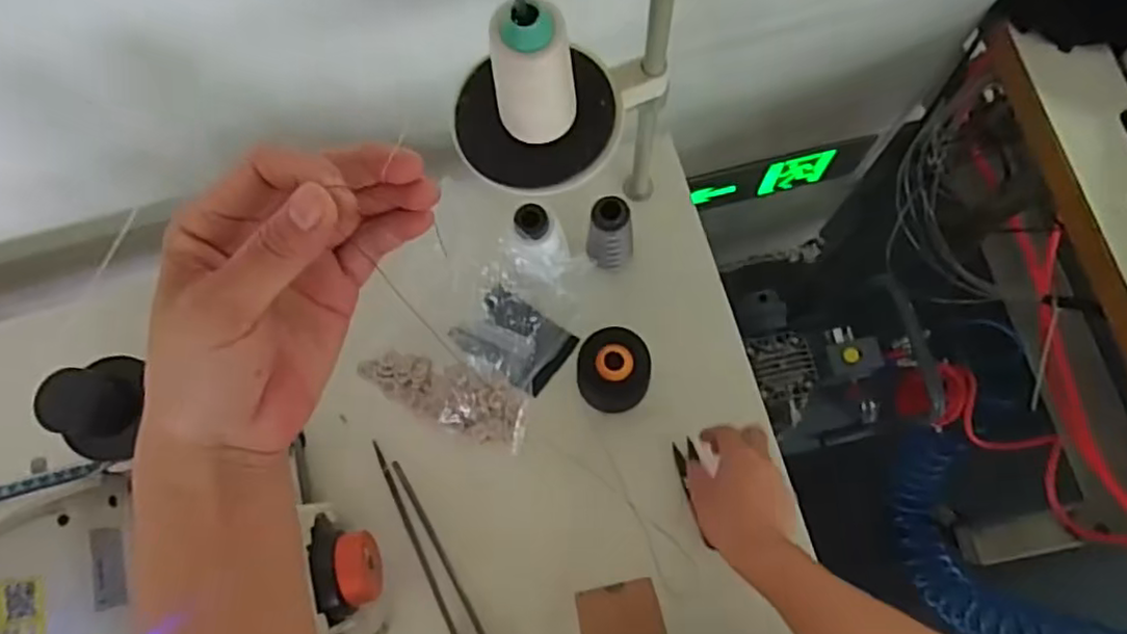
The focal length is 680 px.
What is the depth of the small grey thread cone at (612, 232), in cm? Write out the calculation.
Opposite edges: (609, 196), (609, 269)
Real size ≈ 6.8 cm
Size in pixels = 269 − 196 = 73 px
Distance = focal length × real size / size in pixels = 680 × 6.8 / 73 = 63.3 cm
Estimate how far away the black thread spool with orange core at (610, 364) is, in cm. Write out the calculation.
Opposite edges: (614, 326), (614, 413)
Real size ≈ 7.7 cm
Size in pixels = 413 − 326 = 87 px
Distance = focal length × real size / size in pixels = 680 × 7.7 / 87 = 60.2 cm
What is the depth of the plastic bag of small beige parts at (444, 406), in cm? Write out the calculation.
Opposite edges: (357, 364), (524, 434)
Real size ≈ 17.2 cm
Size in pixels = √((524 − 357)² + (434 − 364)²) = 181 px
Distance = focal length × real size / size in pixels = 680 × 17.2 / 181 = 64.6 cm
